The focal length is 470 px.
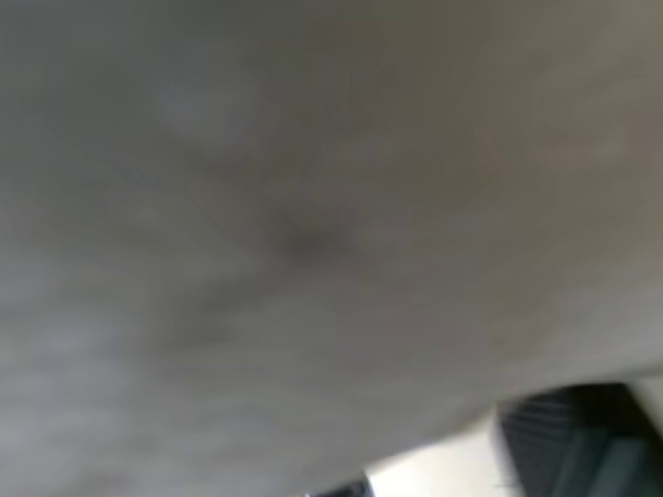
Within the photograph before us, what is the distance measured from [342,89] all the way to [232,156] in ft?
0.072

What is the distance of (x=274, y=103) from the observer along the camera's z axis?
78mm

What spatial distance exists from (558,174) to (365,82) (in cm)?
4.3

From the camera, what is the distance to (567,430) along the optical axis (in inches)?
4.14

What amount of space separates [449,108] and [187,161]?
47mm

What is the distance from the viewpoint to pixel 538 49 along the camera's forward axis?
7.9 centimetres

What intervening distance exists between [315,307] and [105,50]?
5.9 cm

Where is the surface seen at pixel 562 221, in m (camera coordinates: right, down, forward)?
(0.048, -0.006, 0.097)

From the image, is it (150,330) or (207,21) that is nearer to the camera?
(207,21)

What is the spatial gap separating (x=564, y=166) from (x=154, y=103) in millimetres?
76

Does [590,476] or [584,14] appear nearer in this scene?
[584,14]

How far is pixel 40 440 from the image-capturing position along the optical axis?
9.5 cm

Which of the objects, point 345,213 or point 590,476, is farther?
point 590,476

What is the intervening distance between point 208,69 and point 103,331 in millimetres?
56

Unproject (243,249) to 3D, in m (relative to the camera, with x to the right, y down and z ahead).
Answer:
(-0.017, 0.000, 0.089)

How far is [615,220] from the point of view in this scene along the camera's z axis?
0.099 metres

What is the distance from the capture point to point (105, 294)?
0.090 metres

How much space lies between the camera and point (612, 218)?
98 mm

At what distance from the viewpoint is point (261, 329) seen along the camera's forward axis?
0.318 ft

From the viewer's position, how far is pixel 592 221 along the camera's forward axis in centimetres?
9.8

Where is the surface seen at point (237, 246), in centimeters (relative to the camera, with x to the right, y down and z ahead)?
(-1.8, 0.0, 8.8)
